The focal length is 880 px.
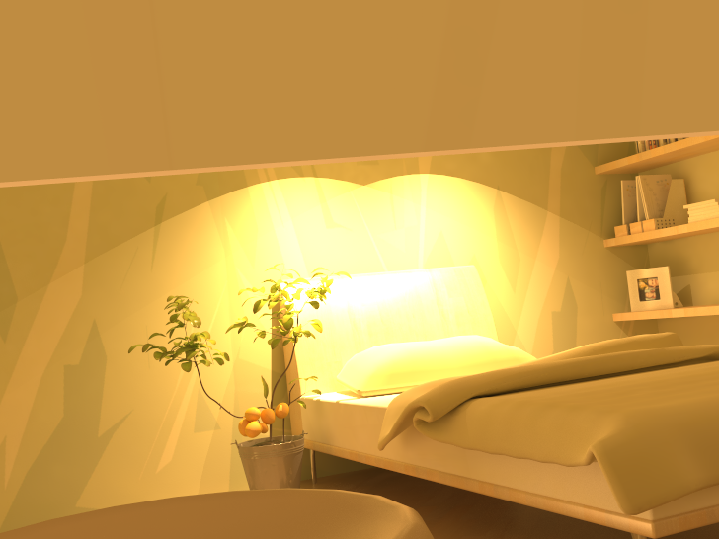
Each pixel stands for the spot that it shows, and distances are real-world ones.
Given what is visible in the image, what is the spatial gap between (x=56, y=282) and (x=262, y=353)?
3.01 ft

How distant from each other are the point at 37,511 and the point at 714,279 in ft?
10.9

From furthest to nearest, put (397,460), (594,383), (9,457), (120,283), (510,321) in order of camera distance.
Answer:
1. (510,321)
2. (120,283)
3. (9,457)
4. (397,460)
5. (594,383)

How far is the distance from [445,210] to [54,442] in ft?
6.84

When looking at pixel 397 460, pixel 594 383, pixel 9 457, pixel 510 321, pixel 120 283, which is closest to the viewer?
pixel 594 383

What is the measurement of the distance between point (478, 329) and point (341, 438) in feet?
3.60

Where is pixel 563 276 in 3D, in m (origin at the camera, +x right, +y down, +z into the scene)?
(1.07, 0.04, 4.58)

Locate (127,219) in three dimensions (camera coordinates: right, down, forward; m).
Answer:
(-0.98, -0.21, 3.71)

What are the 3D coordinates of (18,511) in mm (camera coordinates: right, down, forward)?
(-1327, 943, 3439)

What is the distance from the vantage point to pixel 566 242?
4.62m

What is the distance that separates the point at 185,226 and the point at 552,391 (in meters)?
1.95

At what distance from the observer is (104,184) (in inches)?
145

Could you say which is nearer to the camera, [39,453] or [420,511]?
[420,511]

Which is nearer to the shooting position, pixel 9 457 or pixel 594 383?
pixel 594 383

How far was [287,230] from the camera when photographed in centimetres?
399

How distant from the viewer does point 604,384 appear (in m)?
2.48

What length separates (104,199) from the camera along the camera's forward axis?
3.68 metres

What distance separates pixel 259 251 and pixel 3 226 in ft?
3.48

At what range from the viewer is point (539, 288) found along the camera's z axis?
452 cm

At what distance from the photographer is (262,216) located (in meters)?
3.95

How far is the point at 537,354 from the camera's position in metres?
4.47

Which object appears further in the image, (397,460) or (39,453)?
(39,453)

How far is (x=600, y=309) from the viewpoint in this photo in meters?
4.66
